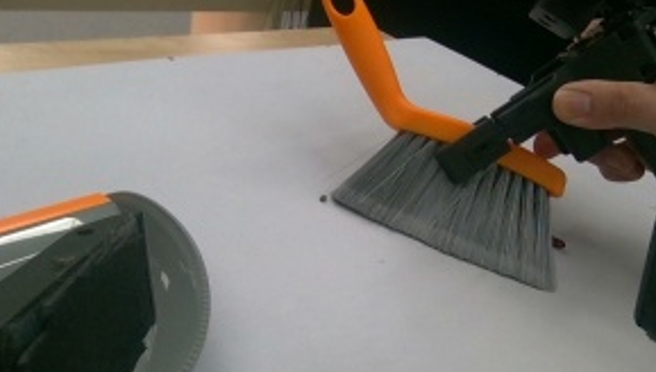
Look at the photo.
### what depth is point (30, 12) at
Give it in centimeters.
~135.0 cm

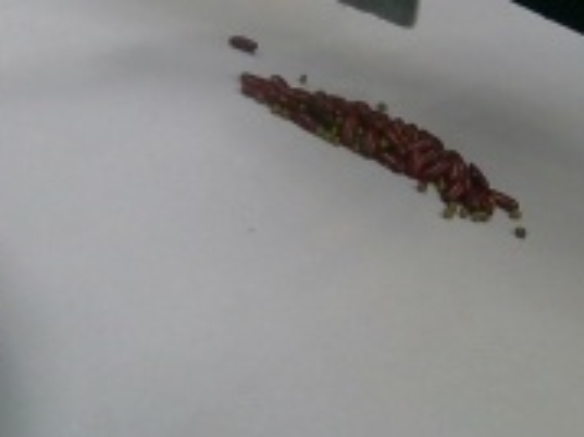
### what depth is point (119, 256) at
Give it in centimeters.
~24.3 cm

